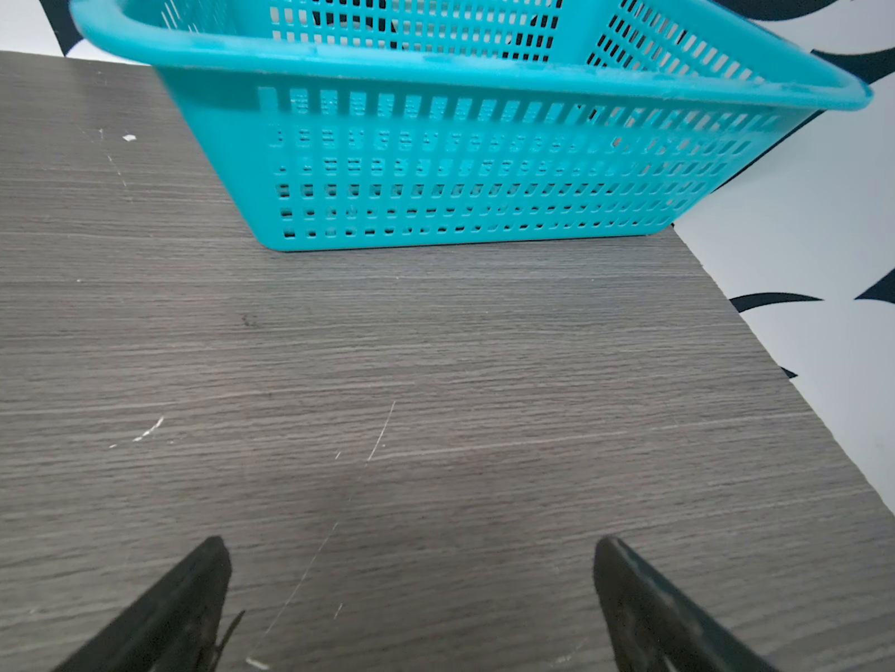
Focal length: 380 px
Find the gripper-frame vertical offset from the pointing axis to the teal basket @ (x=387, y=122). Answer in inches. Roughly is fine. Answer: 4 up
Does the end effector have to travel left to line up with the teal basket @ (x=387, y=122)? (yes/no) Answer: Yes
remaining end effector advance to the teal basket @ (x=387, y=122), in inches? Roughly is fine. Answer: 4
